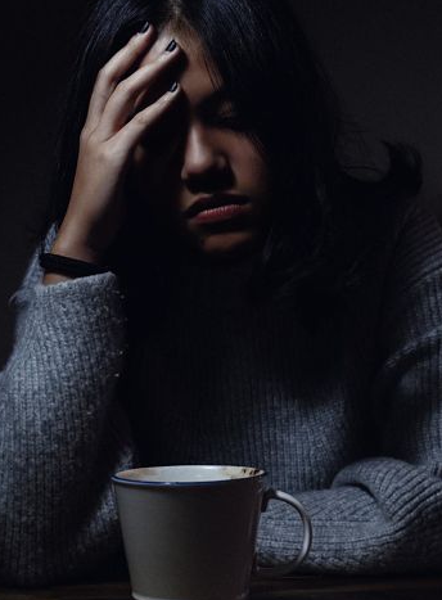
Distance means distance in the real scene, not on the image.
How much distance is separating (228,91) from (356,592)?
50 cm

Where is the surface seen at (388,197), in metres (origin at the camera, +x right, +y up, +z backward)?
(0.20, 0.12, -1.20)

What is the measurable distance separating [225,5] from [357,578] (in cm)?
58

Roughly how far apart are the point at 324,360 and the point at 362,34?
0.50m

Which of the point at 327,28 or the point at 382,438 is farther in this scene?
the point at 327,28

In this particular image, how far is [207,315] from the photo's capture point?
118 cm

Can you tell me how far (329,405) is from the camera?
1160mm

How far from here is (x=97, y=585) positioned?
844 millimetres

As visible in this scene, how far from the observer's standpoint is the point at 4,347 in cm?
145

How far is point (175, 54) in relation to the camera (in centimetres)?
102

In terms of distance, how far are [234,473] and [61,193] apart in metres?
0.54

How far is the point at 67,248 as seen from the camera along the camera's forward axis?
1.02 metres

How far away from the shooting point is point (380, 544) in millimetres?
892

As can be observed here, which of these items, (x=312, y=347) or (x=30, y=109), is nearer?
(x=312, y=347)

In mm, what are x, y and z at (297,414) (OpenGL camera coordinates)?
(87, -130, -1161)

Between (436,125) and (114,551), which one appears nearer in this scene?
(114,551)

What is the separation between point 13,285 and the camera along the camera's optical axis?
1.45m

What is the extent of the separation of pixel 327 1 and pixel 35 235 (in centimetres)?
51

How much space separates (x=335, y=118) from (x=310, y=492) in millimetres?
448

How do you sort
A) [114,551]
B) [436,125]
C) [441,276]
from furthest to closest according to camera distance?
1. [436,125]
2. [441,276]
3. [114,551]

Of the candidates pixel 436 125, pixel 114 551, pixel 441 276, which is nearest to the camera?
pixel 114 551

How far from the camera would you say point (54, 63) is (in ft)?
4.71

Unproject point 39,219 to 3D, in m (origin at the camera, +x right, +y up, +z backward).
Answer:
(-0.25, 0.11, -1.40)
